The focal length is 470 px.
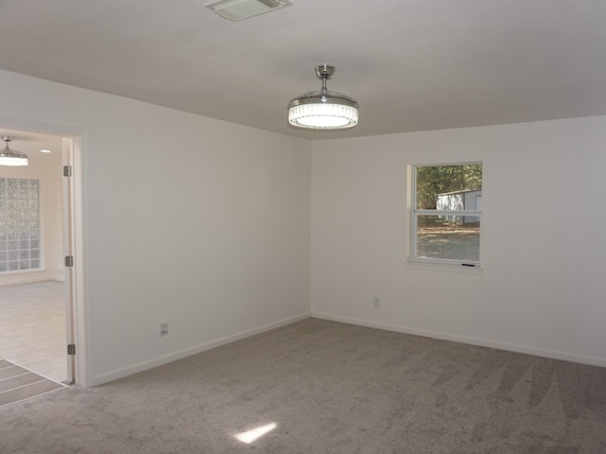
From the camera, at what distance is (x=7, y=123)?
317 centimetres

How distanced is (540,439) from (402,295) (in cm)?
258

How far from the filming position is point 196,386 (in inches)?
147

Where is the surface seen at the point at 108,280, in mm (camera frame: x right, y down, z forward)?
(-1580, 436, 3832)

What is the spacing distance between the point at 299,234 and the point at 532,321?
9.23 ft

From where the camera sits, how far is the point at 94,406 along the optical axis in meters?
3.34

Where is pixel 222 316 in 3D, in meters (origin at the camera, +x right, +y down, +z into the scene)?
(-0.84, 0.93, 4.88)

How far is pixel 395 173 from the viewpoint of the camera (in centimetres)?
539

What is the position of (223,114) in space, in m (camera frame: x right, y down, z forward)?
(-0.75, -1.07, 4.43)

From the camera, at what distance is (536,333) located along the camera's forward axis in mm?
4554

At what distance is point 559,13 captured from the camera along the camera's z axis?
2.05 meters

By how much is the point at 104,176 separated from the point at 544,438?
365 cm

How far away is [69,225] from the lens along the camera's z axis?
3.80 meters

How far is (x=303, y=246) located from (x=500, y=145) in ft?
8.61

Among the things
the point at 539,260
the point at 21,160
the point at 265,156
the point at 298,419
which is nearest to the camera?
the point at 298,419

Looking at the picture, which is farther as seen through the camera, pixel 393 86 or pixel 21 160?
pixel 21 160

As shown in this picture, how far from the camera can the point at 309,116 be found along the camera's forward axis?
2765 mm

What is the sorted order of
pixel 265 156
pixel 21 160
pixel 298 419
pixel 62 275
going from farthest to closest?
pixel 62 275
pixel 21 160
pixel 265 156
pixel 298 419

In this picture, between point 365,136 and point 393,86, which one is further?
point 365,136

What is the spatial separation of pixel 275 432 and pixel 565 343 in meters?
3.04

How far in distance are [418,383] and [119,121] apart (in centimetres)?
326

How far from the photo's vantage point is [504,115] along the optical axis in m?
4.23

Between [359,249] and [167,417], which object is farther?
[359,249]
